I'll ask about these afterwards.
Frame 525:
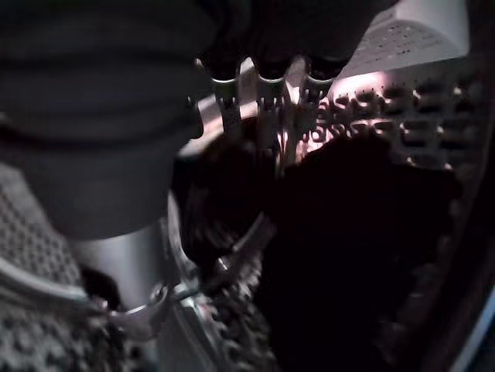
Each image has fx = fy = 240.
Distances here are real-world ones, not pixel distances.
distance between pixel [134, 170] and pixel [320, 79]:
9.0 centimeters
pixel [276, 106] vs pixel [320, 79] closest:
pixel [320, 79]
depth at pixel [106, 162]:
5.7 centimeters
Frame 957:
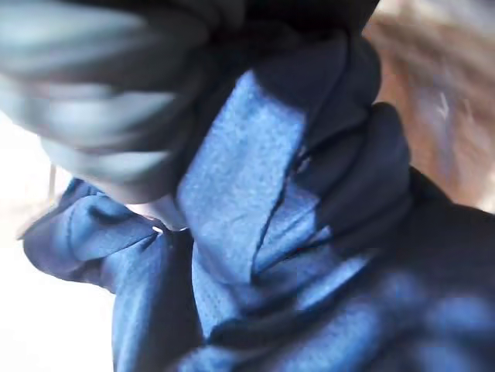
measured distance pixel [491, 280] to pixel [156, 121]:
9.2 centimeters
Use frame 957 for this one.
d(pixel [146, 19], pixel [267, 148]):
3.5 centimeters
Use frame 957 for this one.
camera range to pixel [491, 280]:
6.2 centimeters
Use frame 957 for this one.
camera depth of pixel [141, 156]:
6.0 centimeters
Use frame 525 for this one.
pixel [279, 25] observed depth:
6.6 centimeters
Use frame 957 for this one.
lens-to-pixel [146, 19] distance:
4.2 centimeters
